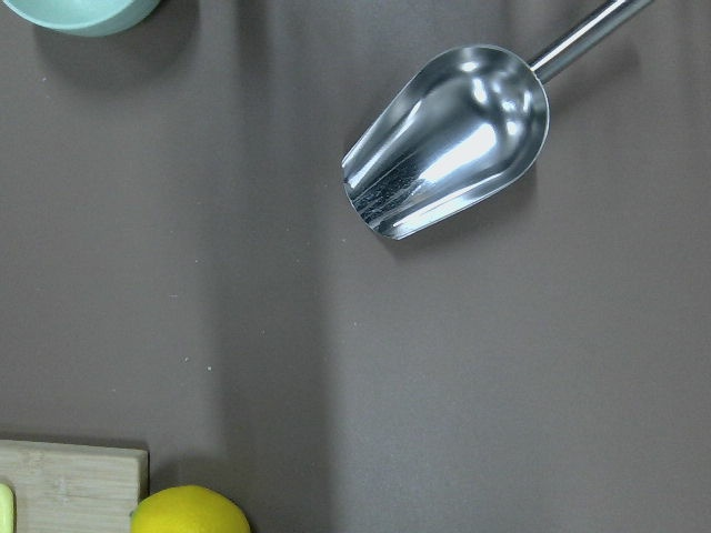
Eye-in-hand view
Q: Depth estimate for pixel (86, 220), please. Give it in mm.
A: 403 millimetres
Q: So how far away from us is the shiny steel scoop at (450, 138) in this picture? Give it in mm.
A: 350 millimetres
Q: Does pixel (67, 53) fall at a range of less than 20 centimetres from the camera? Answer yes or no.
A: no
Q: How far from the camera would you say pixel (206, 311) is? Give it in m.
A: 0.396 metres
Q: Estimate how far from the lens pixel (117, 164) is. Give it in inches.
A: 15.7 inches
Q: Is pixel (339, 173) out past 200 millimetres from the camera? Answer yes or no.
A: yes
